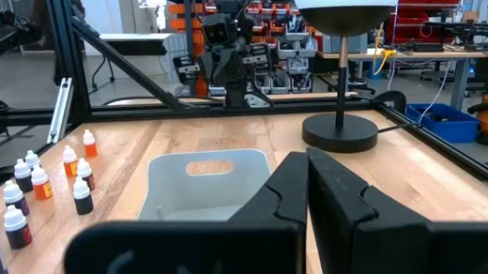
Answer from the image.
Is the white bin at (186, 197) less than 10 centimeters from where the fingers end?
No

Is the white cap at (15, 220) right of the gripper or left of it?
Left

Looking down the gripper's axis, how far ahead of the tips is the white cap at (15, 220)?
6.4 inches

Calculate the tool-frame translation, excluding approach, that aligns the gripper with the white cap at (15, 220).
11.5 inches to the left and 6.8 inches down

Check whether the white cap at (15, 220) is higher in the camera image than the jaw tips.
No

